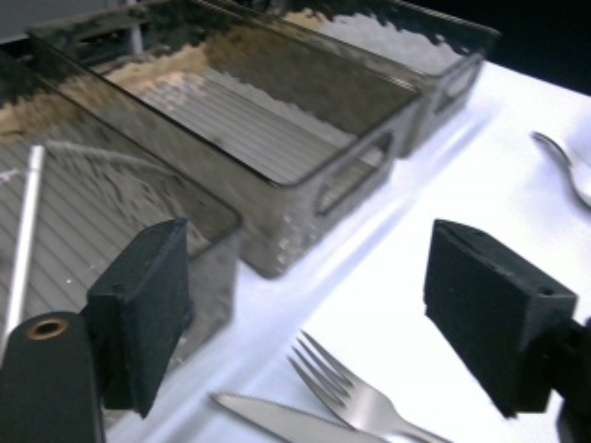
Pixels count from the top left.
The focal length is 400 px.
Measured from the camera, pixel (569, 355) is 6.6 cm away.
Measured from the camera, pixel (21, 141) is 30.8 cm away.
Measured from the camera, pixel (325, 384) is 20.5 cm away.
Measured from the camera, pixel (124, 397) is 6.9 cm away.
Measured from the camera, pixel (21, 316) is 20.7 cm away.
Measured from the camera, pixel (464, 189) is 33.8 cm away.
